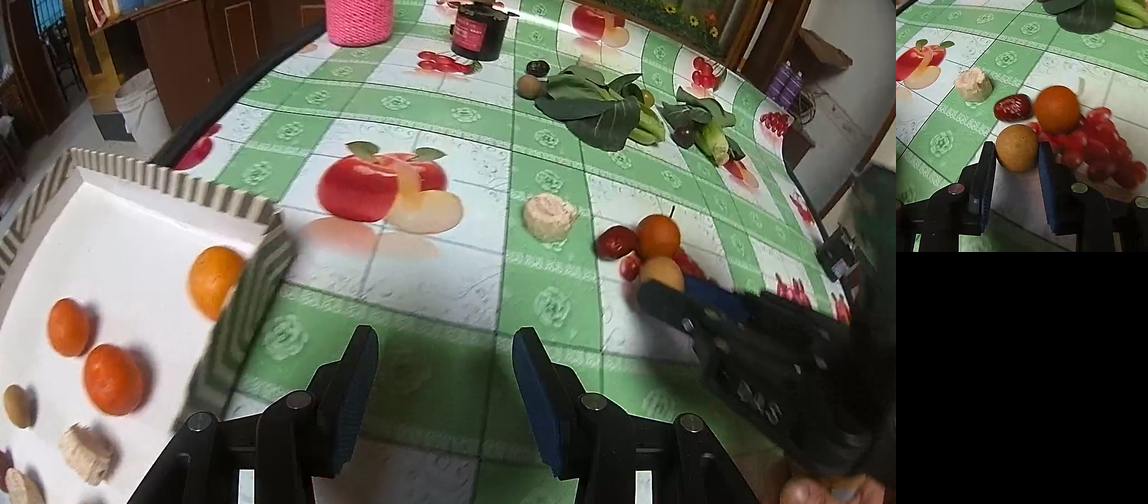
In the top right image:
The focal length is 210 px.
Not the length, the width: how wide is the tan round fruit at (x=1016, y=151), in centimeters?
2.4 centimeters
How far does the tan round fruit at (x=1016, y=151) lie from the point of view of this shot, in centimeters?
10.9 centimeters
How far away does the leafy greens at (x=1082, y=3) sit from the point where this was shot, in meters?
0.199 meters
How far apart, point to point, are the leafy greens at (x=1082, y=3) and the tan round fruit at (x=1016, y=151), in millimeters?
172 millimeters
